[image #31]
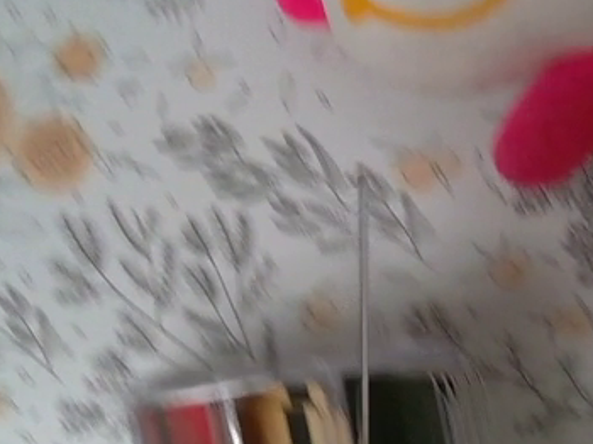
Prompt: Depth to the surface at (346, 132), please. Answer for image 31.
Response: 24.2 cm

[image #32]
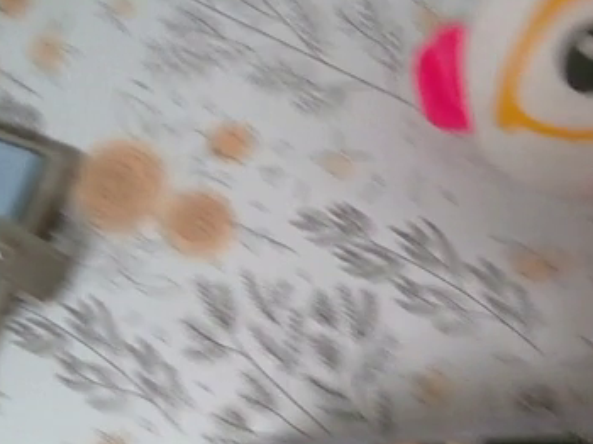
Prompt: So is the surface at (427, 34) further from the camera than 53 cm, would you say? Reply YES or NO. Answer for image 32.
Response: NO

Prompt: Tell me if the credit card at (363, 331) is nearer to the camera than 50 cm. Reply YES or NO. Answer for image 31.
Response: YES

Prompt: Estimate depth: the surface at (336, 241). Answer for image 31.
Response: 23.9 cm

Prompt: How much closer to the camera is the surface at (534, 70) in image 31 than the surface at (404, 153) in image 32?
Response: 8.9 cm

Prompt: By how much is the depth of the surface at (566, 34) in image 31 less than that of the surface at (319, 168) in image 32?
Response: 11.0 cm

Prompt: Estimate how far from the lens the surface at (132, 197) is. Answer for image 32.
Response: 29.6 cm

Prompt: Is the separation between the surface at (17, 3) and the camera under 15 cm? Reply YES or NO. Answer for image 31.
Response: NO

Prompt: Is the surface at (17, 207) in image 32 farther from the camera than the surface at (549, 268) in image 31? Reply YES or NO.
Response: YES

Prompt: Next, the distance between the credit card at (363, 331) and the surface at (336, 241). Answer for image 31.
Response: 3.4 cm

